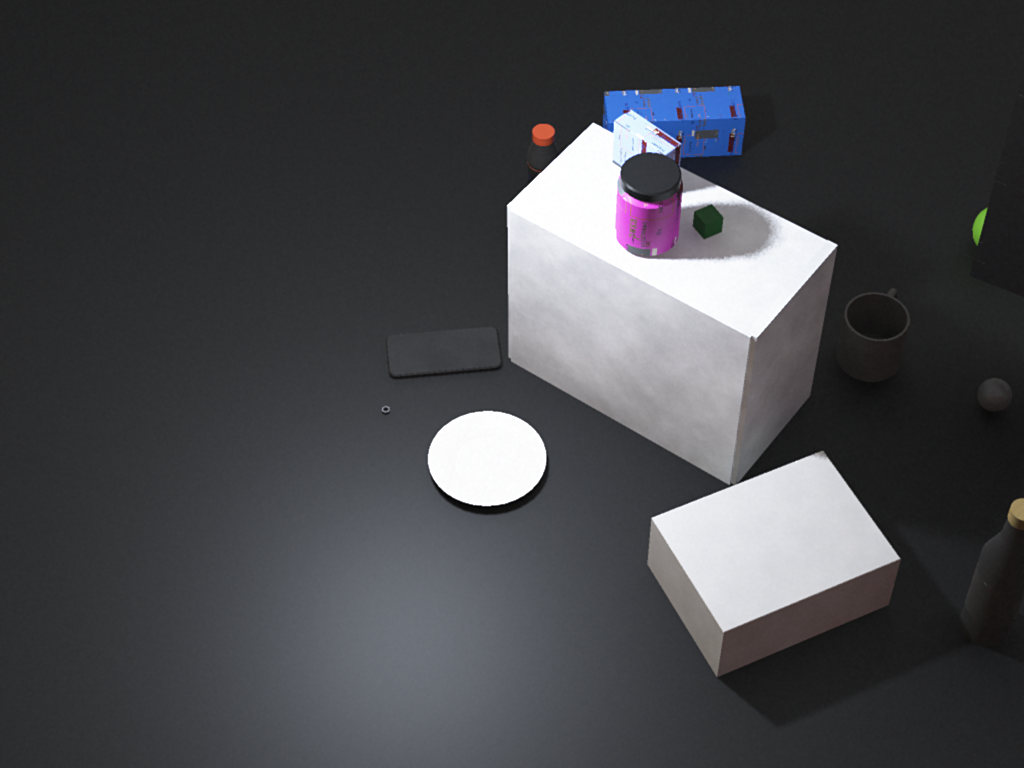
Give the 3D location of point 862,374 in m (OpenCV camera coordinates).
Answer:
(0.451, -0.012, 2.513)

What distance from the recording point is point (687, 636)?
7.478 ft

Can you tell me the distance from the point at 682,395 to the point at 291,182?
71.8cm

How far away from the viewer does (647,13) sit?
2.983 metres

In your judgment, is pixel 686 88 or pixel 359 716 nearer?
pixel 359 716

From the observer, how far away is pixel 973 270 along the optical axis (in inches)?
98.06

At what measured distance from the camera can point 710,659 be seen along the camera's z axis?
2.244m

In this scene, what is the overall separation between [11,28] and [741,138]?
1.120m

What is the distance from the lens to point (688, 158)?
2.783m

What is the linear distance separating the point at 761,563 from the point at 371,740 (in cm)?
48.5

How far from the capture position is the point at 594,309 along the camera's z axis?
92.65 inches

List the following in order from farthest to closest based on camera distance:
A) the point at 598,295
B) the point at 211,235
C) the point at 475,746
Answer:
the point at 211,235 > the point at 598,295 > the point at 475,746

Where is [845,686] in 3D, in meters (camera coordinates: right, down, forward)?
(0.382, 0.346, 2.236)

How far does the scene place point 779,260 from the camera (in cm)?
227.5

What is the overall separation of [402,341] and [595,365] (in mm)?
280

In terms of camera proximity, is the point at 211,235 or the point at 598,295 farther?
the point at 211,235

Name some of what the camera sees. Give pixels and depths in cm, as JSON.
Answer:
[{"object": "block", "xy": [708, 221], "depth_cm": 228.0}, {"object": "box", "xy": [771, 562], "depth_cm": 222.8}]

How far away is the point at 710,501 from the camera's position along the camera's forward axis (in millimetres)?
2283
